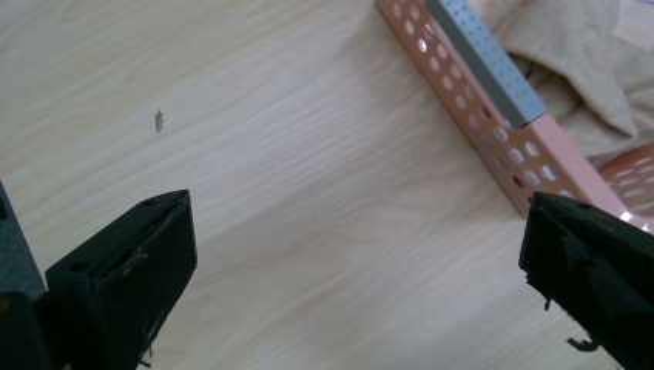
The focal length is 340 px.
<question>Quick one: depth of the surface at x=412, y=313?</question>
<answer>approx. 21.3 cm</answer>
<question>Quick one: depth of the surface at x=323, y=36?</question>
<answer>approx. 24.4 cm</answer>
<question>Quick one: depth of the surface at x=364, y=298?</question>
<answer>approx. 21.4 cm</answer>
